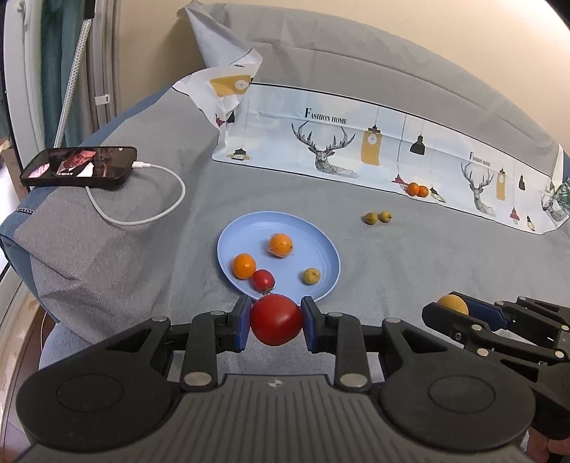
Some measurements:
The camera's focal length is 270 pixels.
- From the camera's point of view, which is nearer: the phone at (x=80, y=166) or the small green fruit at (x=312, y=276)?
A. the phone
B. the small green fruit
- A
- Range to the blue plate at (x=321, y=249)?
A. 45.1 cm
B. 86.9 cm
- A
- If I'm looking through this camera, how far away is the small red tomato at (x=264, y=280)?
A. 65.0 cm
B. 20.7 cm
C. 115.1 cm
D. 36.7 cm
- D
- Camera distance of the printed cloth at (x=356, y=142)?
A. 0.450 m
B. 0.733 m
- B
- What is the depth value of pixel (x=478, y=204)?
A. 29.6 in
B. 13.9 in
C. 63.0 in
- A
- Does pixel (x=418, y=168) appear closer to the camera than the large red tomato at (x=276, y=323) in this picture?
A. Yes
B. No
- B
